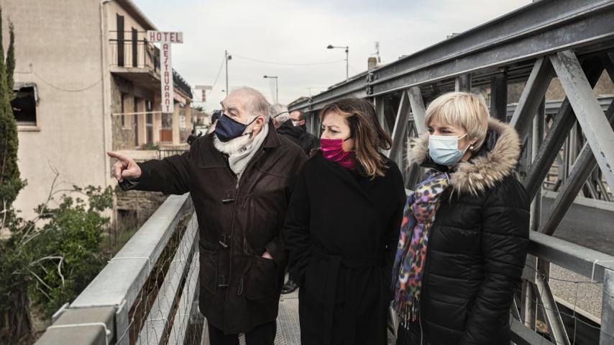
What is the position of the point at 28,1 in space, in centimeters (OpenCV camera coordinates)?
(-931, -572, 1608)

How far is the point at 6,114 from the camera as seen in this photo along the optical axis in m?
12.6

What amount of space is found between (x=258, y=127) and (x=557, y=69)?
1485mm

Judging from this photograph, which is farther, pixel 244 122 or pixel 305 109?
pixel 305 109

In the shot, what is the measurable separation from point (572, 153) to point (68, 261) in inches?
447

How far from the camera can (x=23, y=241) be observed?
1236 cm

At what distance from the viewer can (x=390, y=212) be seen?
2393 mm

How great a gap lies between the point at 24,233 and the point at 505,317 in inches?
568

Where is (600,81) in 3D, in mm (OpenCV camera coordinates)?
(10120, -3146, 16578)

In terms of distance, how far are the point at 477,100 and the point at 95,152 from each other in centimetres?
1677

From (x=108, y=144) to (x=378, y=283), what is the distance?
1619cm

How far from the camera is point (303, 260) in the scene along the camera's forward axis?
7.91 ft

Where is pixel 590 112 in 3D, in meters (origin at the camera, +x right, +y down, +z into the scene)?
(1.14, -0.24, 1.94)

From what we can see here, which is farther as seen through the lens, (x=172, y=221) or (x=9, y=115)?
(x=9, y=115)

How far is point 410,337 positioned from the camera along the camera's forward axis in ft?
7.25

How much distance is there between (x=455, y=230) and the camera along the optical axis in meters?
1.93

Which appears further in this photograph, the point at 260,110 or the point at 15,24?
the point at 15,24

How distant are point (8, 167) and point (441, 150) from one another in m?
13.8

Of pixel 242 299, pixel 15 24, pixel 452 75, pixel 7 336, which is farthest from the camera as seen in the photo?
pixel 15 24

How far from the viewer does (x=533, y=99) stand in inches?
91.6

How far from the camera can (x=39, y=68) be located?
16.4 meters

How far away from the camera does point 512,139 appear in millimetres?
1967

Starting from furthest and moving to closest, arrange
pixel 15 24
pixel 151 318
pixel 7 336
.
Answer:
pixel 15 24 > pixel 7 336 > pixel 151 318
